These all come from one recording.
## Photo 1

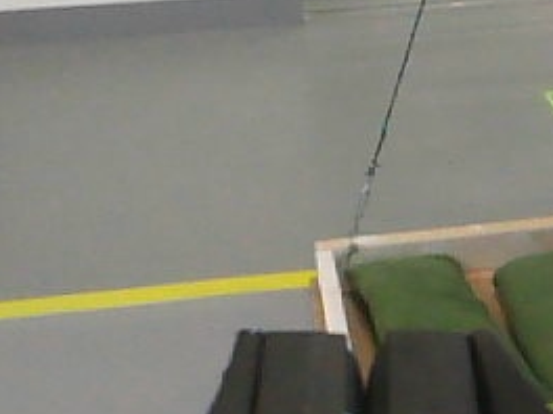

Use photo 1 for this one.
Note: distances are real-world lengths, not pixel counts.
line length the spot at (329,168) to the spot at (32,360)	0.8m
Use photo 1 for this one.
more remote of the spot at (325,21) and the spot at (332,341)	the spot at (325,21)
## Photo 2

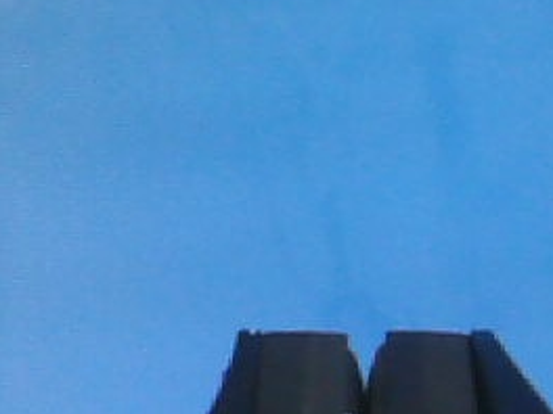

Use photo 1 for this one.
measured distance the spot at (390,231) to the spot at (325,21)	1.3m
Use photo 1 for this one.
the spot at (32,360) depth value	1.8m
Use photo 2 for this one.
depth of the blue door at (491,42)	0.4m
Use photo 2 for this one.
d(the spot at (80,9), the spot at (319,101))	0.1m
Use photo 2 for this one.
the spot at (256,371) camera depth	0.1m
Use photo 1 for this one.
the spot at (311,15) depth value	3.2m
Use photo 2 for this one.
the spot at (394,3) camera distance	0.4m
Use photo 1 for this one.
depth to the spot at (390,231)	2.1m
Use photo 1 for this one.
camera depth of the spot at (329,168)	2.3m
